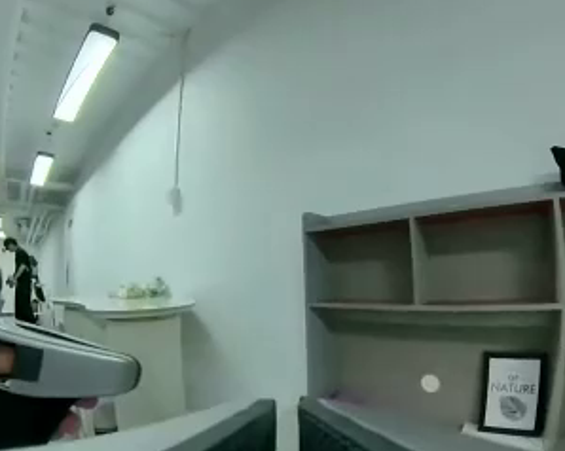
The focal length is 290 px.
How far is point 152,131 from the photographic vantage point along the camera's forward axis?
1.962 meters

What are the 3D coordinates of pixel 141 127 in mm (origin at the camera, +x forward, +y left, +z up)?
(2128, 1113, 792)

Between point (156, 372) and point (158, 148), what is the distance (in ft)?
4.805

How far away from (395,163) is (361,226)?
0.224m

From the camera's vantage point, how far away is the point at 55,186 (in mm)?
3796

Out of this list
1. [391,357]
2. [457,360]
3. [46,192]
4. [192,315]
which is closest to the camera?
[457,360]

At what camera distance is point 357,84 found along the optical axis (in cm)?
91.0

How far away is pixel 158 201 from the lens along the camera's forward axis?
69.67 inches

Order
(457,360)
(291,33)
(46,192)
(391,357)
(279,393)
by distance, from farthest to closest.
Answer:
(46,192) > (291,33) > (279,393) > (391,357) > (457,360)

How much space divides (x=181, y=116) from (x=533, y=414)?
2.063 m

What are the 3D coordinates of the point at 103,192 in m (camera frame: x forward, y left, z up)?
(2.662, 1.811, 0.368)

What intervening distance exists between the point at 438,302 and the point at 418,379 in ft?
0.773

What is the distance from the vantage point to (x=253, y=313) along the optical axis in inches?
43.70

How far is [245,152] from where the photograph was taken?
1.245 meters

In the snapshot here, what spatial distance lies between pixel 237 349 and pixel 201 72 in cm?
153.8

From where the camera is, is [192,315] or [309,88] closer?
[309,88]

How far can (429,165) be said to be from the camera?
73.7 cm

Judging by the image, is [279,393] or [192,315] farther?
[192,315]

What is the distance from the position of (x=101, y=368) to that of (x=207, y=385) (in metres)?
1.372

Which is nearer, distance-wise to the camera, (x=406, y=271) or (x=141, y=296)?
(x=406, y=271)

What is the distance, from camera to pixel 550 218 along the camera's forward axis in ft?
1.605

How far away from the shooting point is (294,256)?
39.61 inches

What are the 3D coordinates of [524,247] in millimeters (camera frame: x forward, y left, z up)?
(548, -560, -37)
